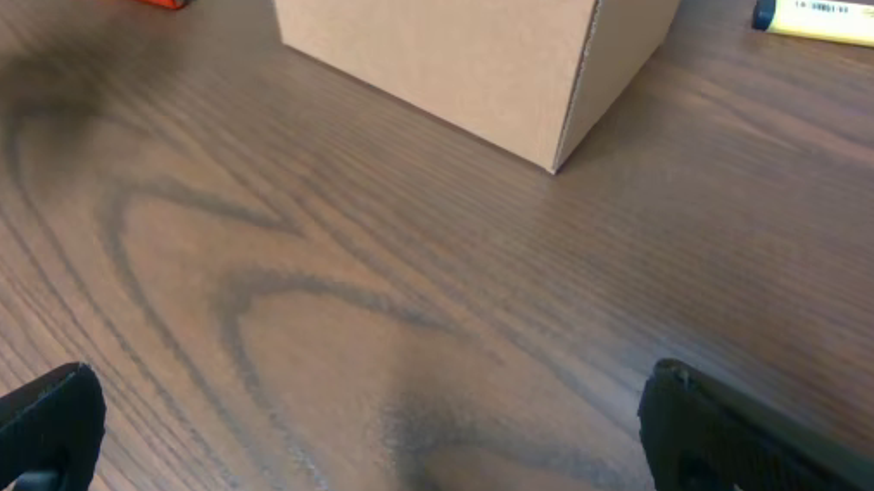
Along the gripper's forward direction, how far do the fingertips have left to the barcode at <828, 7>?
10 in
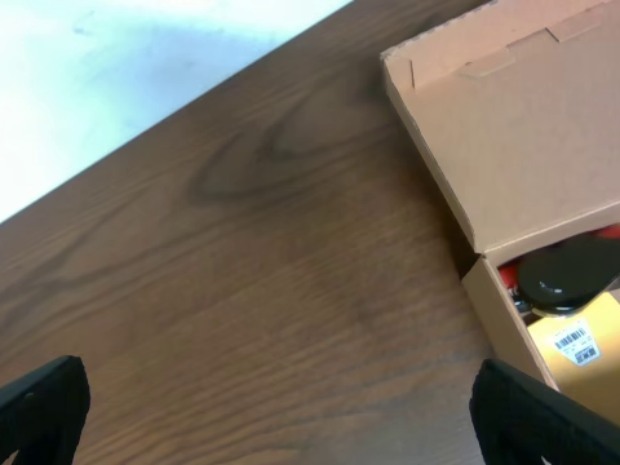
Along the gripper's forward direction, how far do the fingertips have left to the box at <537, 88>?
8 in
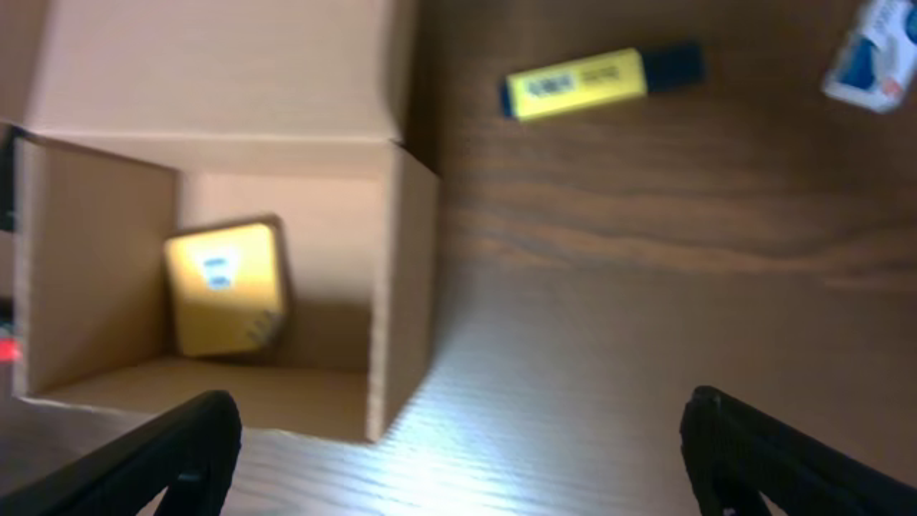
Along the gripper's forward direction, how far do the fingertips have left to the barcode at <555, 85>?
9 in
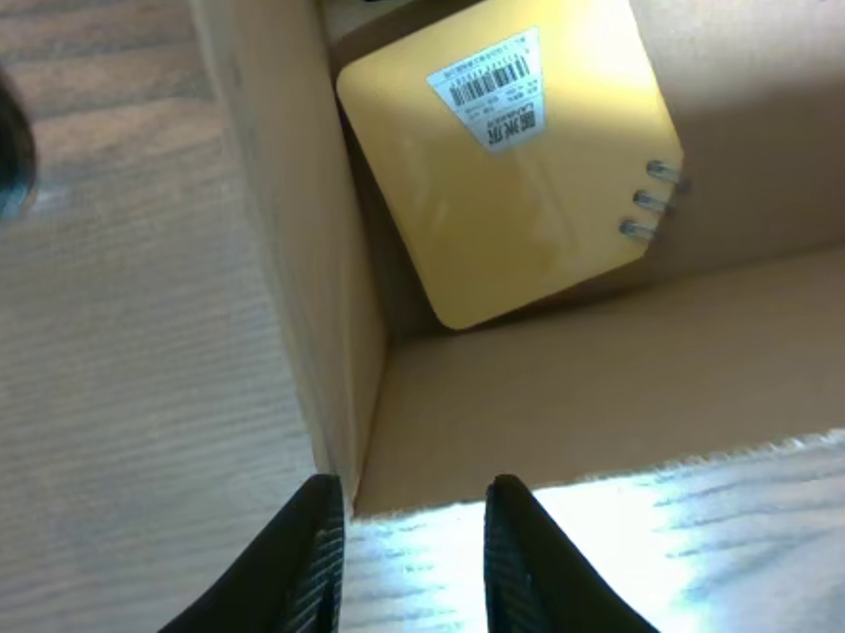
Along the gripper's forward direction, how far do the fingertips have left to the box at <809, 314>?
2 in
